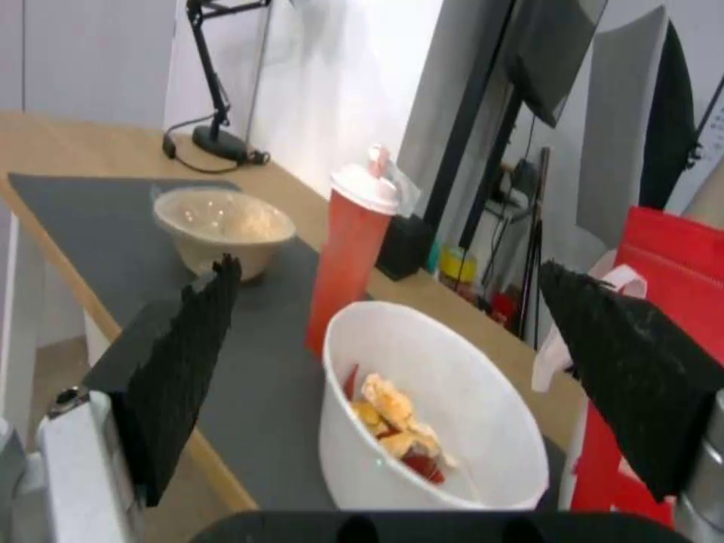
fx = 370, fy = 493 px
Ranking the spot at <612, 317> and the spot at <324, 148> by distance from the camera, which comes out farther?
spot at <324, 148>
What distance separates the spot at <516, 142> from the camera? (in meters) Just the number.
2.536
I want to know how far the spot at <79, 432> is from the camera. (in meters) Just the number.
0.066
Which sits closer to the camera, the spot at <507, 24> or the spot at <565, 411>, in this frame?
spot at <565, 411>
